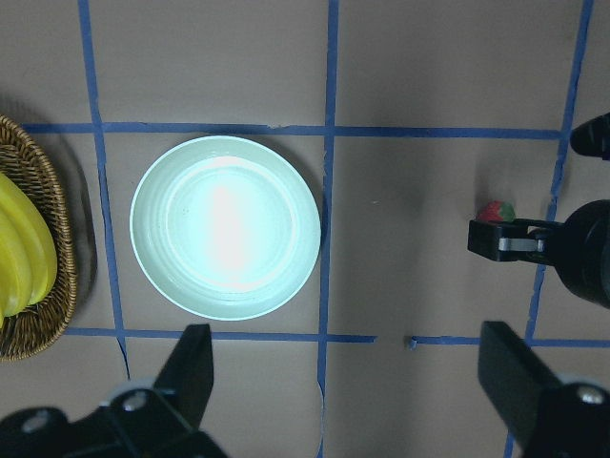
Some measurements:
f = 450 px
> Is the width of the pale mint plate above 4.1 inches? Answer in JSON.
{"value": true}
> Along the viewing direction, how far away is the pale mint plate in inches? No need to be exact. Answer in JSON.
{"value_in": 19}
